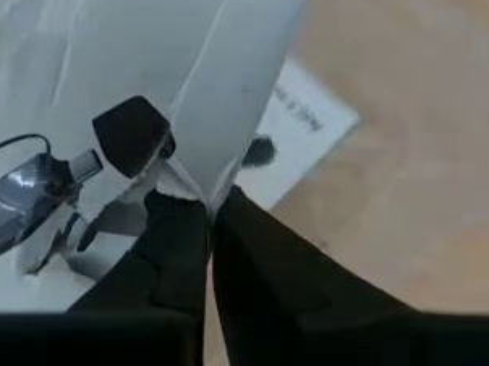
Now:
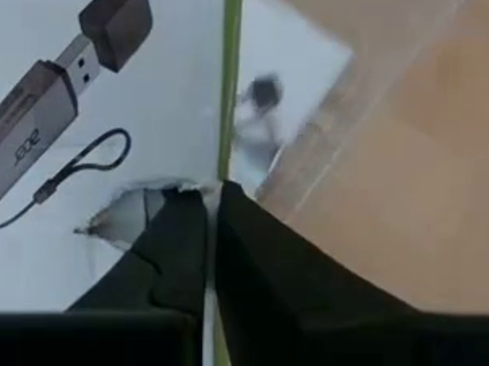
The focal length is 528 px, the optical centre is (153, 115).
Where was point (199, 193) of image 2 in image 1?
on the gripper
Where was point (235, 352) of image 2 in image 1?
on the gripper
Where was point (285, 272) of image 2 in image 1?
on the gripper
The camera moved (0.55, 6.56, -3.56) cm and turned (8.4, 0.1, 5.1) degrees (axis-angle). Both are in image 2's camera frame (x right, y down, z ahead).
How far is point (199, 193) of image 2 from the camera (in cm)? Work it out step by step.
Same point in image 1: it moves with the camera, so can't triangulate
Depth ≈ 9.8 cm
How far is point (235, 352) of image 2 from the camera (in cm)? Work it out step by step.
Same point in image 1: it moves with the camera, so can't triangulate
Depth ≈ 8.2 cm
